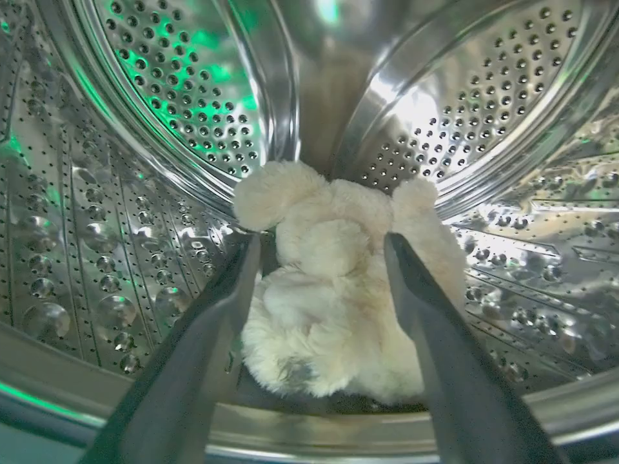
What's the straight distance from the shiny perforated steel drum at pixel <498, 97> over to the point at <615, 70>? No need to be exact. Reply in plain English.
The estimated distance from the point at <615, 70> to the shiny perforated steel drum at pixel <498, 97> is 10 centimeters.
Can you estimate how far the point at <590, 427> is from the point at <298, 218>? No need to be exact. Reply in plain English.
The Euclidean distance from the point at <298, 218> to the point at <590, 427> measures 20 centimeters.
I want to know how far the point at <596, 441> is from the camera. No need to be exact. Reply in plain English.
Relative to the camera, the point at <596, 441> sits at a depth of 11 centimeters.
How far back from the lens is the point at <615, 70>? No need to be exact. Reply in plain English.
Measured from the camera, the point at <615, 70> is 26 centimeters away.
